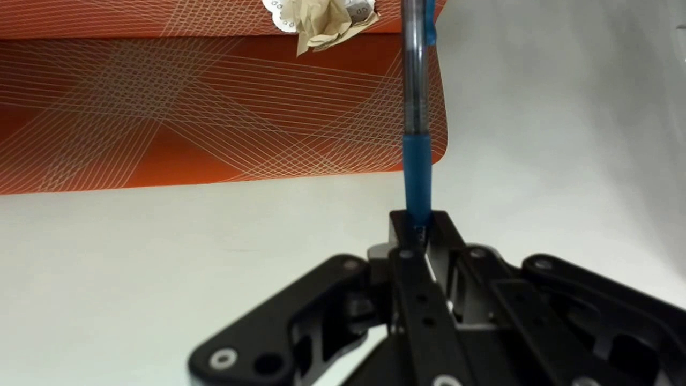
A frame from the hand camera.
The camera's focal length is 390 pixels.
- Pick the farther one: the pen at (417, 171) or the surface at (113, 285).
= surface at (113, 285)
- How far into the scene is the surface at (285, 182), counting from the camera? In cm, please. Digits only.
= 107.2
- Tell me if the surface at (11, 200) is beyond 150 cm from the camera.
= Nope
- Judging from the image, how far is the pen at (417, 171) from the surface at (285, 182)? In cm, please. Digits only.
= 93.1
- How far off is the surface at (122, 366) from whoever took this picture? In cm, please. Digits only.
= 101.9
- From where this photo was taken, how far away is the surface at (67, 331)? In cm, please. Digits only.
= 101.0
